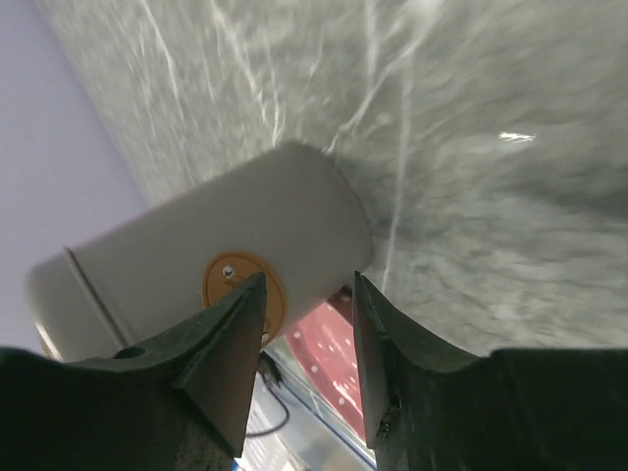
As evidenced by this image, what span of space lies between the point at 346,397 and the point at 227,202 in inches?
11.26

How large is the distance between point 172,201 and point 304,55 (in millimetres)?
102

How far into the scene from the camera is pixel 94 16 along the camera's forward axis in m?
0.421

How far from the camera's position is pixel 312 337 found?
38.8cm

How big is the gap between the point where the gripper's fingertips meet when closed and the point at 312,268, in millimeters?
62

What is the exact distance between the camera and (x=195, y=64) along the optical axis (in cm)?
29.4

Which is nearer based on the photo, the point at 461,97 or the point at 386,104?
the point at 461,97

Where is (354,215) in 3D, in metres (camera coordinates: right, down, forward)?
(0.019, -0.010, 0.223)

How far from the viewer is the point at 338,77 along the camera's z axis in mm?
186

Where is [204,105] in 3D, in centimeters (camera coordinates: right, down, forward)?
(-9.7, -10.7, 32.0)

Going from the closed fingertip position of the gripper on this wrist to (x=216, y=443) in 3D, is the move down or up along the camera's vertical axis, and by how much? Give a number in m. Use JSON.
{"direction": "down", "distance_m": 0.028}

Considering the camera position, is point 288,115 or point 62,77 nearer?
point 288,115

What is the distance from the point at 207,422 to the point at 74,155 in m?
0.802

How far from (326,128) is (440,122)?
7.5 centimetres

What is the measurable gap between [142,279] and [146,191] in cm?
61.7

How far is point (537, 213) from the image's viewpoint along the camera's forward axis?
143mm

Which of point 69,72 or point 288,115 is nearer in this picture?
point 288,115

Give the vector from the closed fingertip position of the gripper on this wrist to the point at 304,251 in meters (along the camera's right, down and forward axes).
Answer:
(-0.003, -0.009, 0.057)

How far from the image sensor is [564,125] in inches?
4.74

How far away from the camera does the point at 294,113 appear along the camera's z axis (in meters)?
0.228

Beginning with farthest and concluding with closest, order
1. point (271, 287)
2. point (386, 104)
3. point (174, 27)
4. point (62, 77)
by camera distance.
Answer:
point (62, 77)
point (174, 27)
point (271, 287)
point (386, 104)

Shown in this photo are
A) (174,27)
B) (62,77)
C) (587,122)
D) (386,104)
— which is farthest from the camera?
(62,77)

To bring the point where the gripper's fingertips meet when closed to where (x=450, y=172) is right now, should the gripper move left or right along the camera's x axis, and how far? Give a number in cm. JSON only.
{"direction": "right", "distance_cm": 6.1}

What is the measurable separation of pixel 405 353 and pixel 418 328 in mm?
20

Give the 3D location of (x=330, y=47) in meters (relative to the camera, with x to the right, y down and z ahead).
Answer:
(0.004, -0.087, 0.180)

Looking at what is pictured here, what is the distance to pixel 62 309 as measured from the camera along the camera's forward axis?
15.9 centimetres

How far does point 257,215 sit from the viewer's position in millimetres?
199
